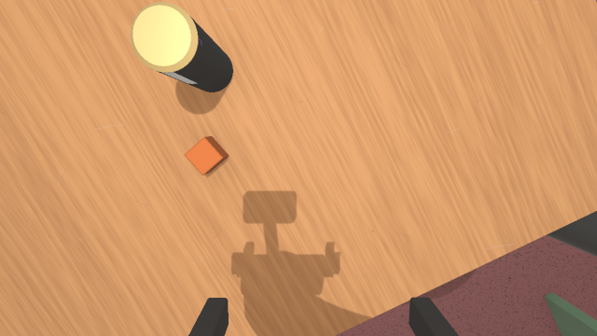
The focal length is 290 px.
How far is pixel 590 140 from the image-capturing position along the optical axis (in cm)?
37.0

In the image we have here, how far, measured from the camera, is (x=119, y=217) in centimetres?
38.2

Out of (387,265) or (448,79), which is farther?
(387,265)

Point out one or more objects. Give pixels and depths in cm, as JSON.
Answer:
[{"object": "can", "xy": [179, 48], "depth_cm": 22.6}, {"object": "cube", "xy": [206, 155], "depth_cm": 33.9}]

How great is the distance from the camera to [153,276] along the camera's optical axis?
0.39 m

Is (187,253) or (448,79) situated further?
(187,253)

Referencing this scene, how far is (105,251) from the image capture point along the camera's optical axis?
388 mm

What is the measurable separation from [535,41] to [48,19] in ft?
1.94

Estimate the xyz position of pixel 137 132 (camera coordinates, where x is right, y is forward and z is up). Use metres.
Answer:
(-0.204, 0.367, 0.045)

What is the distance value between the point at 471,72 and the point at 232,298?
0.43 m

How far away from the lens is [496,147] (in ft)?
1.22

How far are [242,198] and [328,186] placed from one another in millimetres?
114

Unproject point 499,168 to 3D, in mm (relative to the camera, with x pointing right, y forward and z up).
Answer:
(259, 374, -1)

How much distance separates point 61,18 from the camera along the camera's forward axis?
0.35 m

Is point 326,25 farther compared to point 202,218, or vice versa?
point 202,218

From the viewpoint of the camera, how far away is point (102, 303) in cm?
39.8

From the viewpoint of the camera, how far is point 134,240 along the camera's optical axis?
1.267 feet

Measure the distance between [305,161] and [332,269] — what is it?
150mm
